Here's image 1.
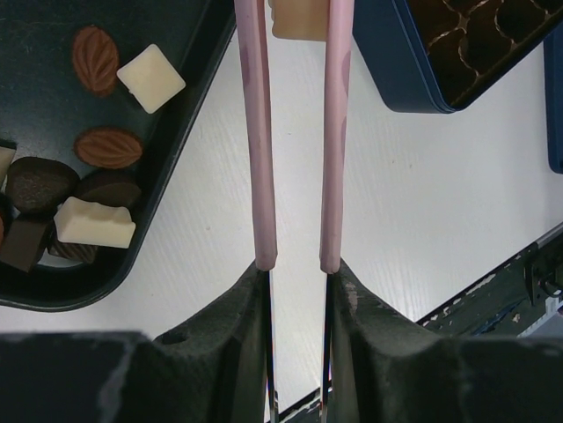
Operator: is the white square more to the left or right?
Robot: Left.
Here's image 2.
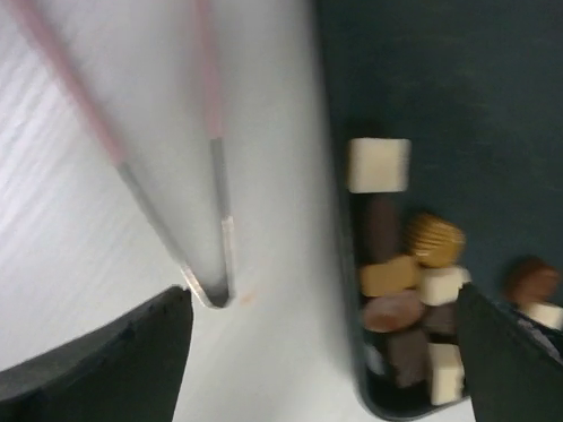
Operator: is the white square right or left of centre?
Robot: Right.
